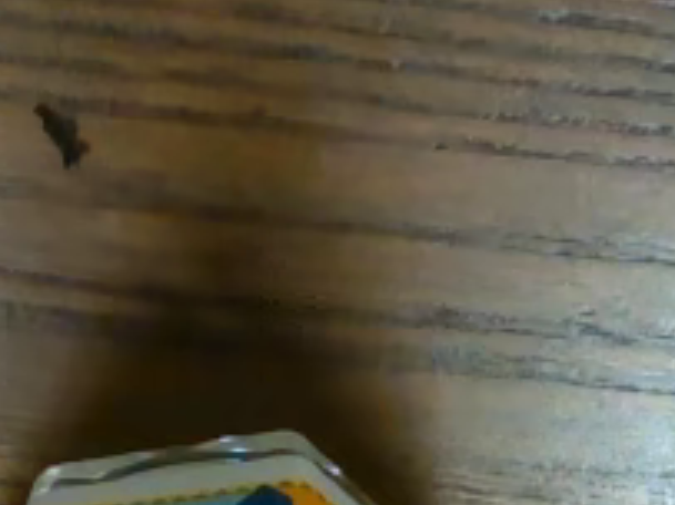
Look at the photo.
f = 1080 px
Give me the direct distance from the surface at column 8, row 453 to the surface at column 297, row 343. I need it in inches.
1.1 inches
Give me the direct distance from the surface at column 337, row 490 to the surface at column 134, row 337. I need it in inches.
0.8 inches
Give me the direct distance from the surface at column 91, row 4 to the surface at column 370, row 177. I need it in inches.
1.0 inches
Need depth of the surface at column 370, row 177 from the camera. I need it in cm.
8.3 centimetres
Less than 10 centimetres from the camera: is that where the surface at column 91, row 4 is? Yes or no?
yes
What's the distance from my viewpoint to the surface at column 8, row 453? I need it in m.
0.092 metres
